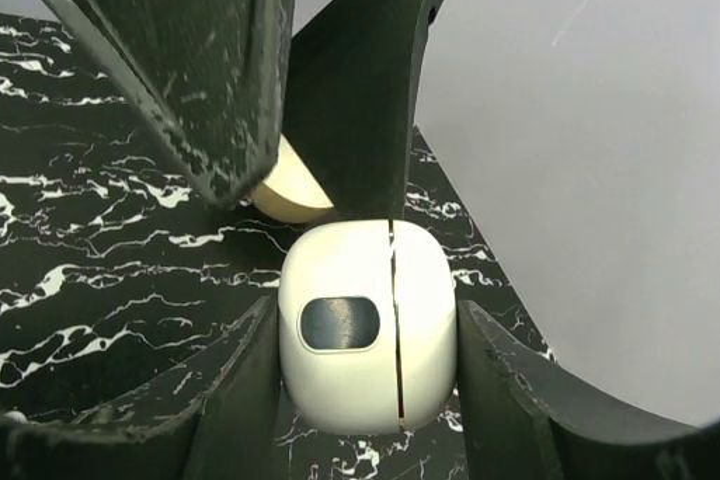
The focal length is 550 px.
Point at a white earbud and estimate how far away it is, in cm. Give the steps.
Pixel: (368, 331)
Endpoints: (364, 222), (370, 432)
Apparent span = √((370 - 364)² + (432 - 222)²) = 210 px
Actual span ≈ 5.2 cm
Distance from the camera = focal length × actual span / apparent span = 550 × 5.2 / 210 = 13.6 cm
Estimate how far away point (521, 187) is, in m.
0.712
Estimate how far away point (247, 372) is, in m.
0.097
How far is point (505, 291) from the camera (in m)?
0.722
